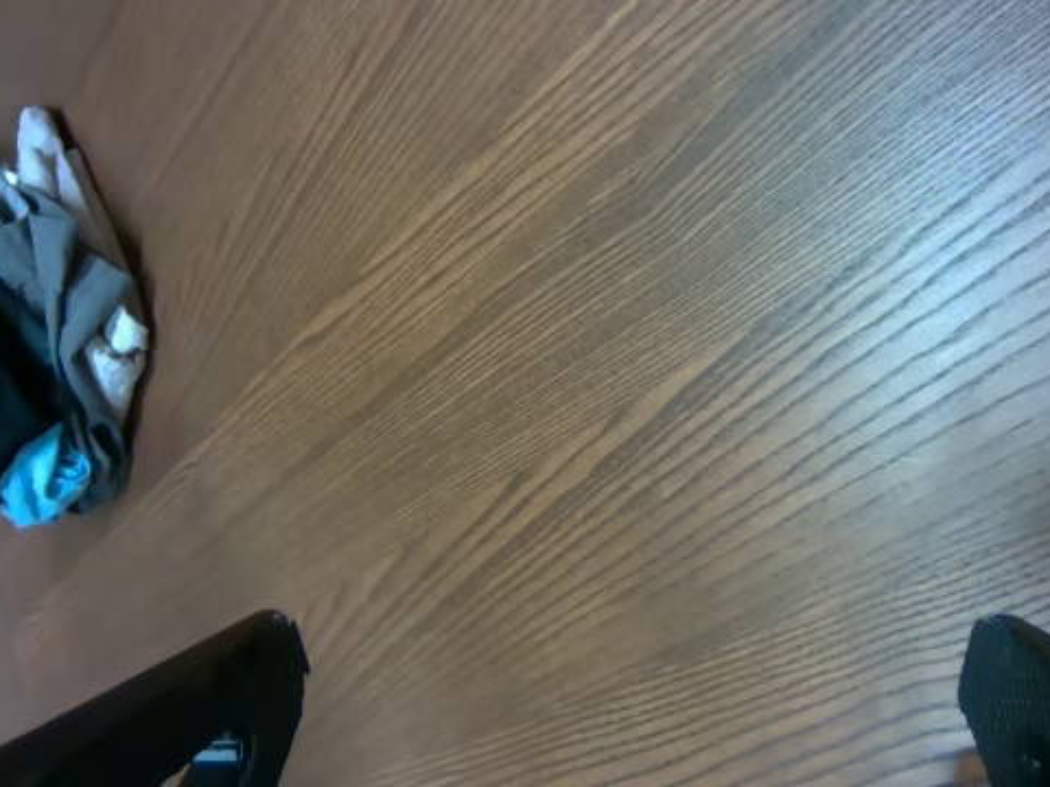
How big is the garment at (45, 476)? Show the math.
Actual span ≈ 8.5 cm
Endpoints: (6, 515), (76, 446)
Span in the image = √((76 - 6)² + (515 - 446)²) = 98 px
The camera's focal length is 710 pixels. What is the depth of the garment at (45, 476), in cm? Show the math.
Depth = focal length · actual span / span in the image = 710 · 8.5 / 98 = 61.6 cm
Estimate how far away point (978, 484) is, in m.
0.261
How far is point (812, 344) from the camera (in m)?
0.292
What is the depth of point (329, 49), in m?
0.451
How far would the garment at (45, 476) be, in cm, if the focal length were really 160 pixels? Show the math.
Depth = focal length · actual span / span in the image = 160 · 8.5 / 98 = 13.9 cm
